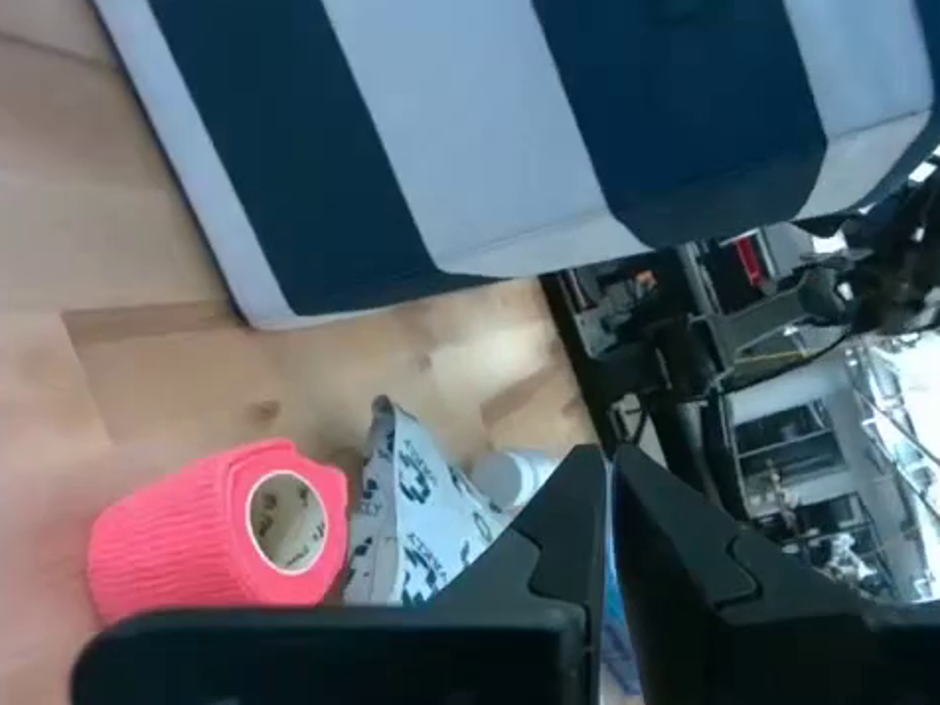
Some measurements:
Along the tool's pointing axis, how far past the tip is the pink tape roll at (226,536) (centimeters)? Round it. 4
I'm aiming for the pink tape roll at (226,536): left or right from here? left
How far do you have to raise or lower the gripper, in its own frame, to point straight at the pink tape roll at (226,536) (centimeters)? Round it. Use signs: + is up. -4
